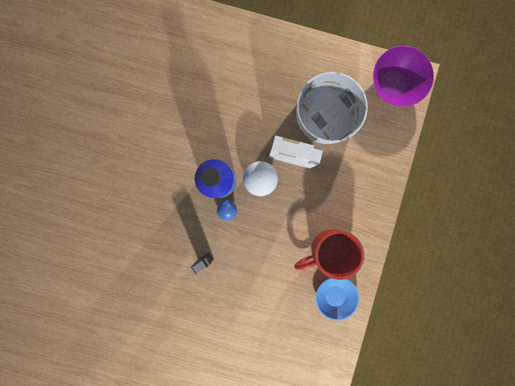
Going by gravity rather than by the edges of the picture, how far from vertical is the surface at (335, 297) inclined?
90°.
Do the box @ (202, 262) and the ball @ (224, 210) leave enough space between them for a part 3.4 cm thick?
Yes.
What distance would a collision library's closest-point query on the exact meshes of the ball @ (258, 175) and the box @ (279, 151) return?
1.4 cm.
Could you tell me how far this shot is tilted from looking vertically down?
1°.
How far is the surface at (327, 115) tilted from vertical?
90°.
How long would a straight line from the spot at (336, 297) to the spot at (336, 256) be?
8.1 cm.
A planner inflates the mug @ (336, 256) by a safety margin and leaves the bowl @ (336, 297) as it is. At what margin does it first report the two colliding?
1.1 cm.
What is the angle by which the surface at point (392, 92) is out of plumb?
89°.
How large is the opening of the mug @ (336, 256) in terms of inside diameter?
7.7 cm.
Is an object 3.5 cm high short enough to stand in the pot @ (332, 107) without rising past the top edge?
Yes.
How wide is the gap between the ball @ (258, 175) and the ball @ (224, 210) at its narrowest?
3.7 cm.
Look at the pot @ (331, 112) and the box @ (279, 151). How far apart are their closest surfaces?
2.1 cm.
